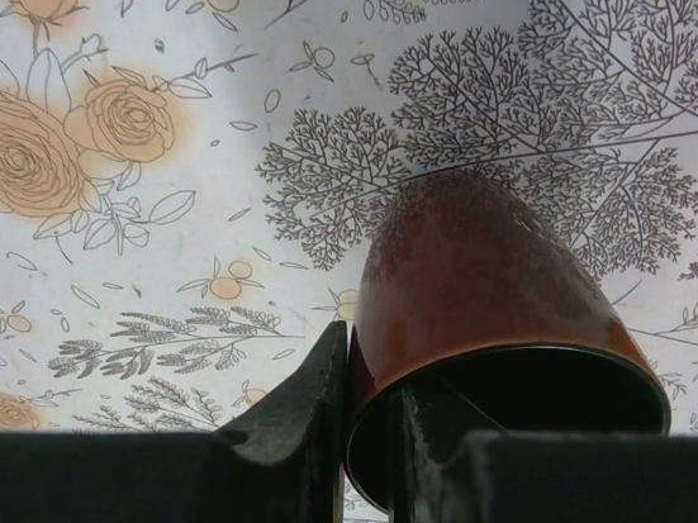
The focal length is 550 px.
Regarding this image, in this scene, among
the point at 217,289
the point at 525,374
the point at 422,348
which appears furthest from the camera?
the point at 217,289

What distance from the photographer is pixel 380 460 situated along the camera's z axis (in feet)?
0.428

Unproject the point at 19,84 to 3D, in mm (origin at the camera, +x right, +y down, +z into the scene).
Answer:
(-96, -52, 163)

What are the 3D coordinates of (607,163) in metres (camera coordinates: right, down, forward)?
(0.080, -0.030, 0.165)

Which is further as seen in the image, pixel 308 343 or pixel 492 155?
pixel 308 343

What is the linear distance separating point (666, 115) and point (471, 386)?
0.097 meters

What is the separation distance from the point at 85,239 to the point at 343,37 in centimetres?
11.5

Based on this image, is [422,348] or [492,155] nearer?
[422,348]

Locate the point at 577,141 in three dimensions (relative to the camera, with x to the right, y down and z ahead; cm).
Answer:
(6.9, -3.6, 16.2)

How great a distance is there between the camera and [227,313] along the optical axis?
0.696ft

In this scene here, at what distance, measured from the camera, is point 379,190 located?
0.579 feet

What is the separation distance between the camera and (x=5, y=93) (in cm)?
16.5

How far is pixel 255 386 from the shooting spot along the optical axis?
0.236 metres

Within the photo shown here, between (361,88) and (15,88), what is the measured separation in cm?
10.2

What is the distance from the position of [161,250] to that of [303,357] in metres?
0.070

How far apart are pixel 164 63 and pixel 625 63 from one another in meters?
0.129

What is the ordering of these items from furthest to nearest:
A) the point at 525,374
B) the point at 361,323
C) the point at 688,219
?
the point at 688,219 → the point at 525,374 → the point at 361,323

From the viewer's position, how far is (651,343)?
0.684 ft

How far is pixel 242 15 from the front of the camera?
0.485ft

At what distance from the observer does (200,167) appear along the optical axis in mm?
176

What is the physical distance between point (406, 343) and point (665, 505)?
0.072 meters

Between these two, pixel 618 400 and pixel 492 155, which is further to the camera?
pixel 492 155

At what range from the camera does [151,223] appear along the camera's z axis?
0.622ft
